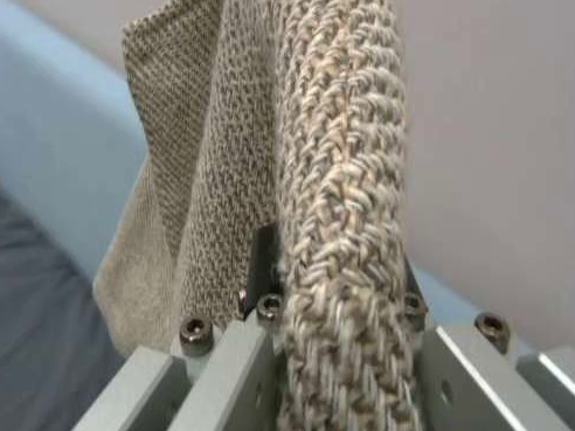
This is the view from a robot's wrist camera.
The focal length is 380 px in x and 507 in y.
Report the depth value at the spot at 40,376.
0.725 metres

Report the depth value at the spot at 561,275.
0.547 metres

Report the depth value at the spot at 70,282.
0.924 metres

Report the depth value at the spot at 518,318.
0.593 metres

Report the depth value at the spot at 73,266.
0.966 metres

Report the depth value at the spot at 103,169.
0.849 metres

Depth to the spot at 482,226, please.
0.589 metres

